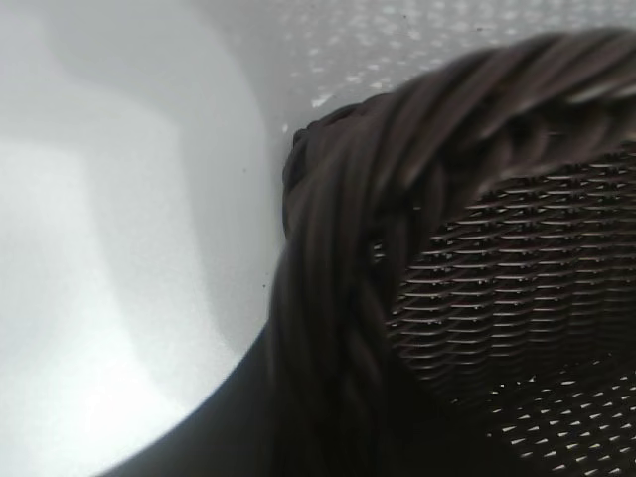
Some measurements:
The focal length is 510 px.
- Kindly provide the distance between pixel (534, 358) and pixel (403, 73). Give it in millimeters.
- 141 mm.
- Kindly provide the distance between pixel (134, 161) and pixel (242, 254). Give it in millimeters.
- 45 mm.
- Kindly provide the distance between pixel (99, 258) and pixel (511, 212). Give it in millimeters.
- 150 mm.
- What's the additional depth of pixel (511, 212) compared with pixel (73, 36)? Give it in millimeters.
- 63 mm.
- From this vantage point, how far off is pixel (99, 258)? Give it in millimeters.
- 162 mm.
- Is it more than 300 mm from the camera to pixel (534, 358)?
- Nope.
